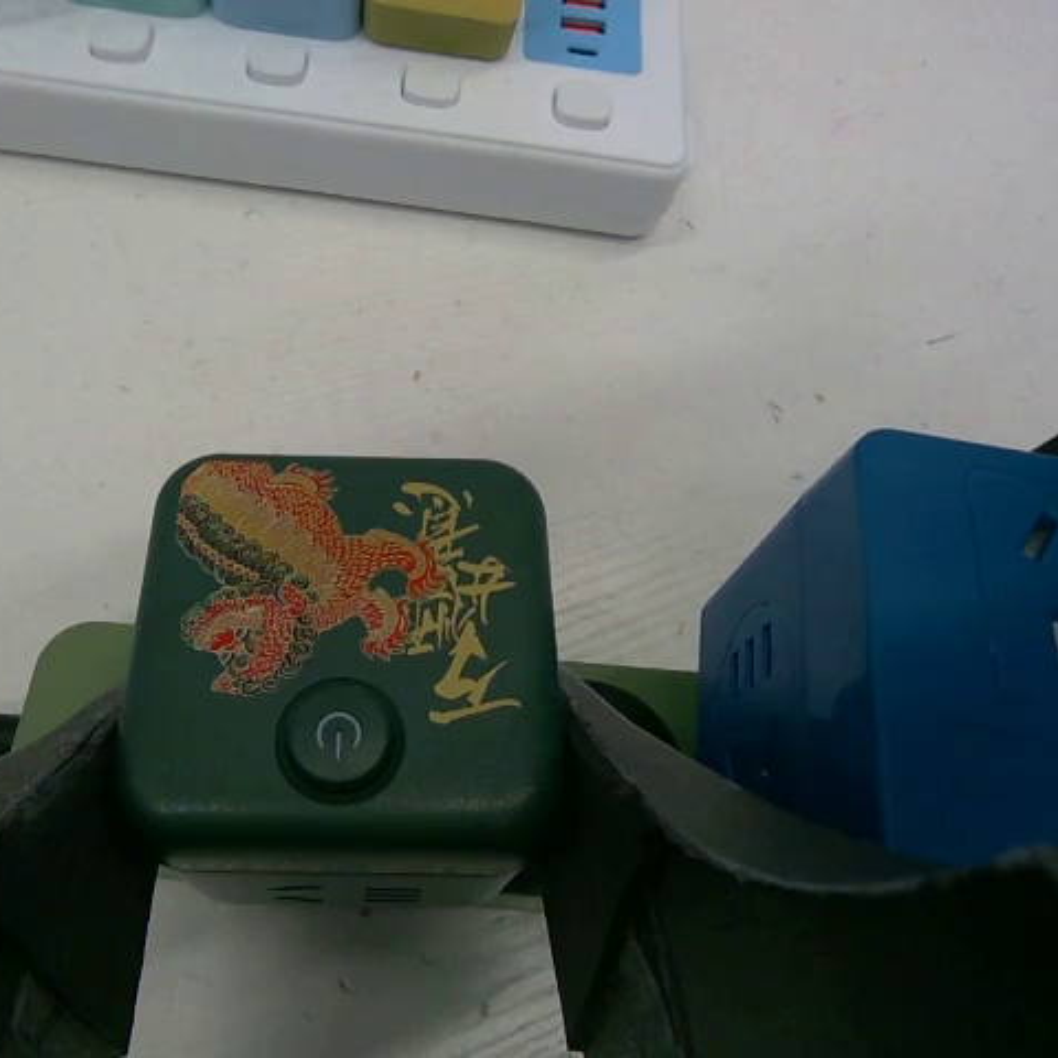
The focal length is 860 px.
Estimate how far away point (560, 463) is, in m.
0.228
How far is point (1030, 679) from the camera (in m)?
0.097
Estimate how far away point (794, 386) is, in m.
0.244
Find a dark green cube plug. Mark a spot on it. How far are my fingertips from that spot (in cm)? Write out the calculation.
Where the fingertips would meet: at (356, 678), depth ≈ 14.8 cm
Dark green cube plug: at (342, 710), depth ≈ 10.5 cm
Ahead = object depth − fingertip depth = 10.5 − 14.8 = -4.3 cm
Right of the fingertips ≈ 0.1 cm
Down from the fingertips ≈ -0.3 cm
Total distance = √(ahead² + right² + down²) = √((-4.3)² + 0.1² + (-0.3)²) = 4.3 cm
